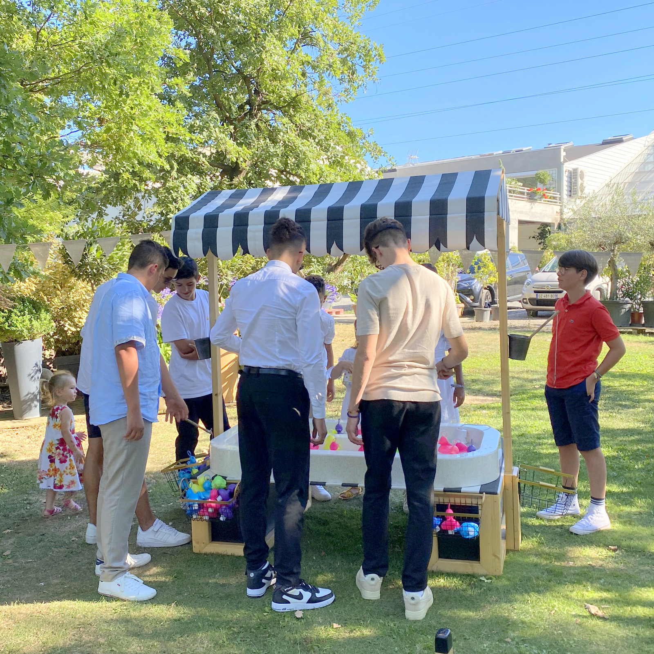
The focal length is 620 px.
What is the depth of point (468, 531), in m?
3.398
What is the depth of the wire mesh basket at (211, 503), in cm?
383.6
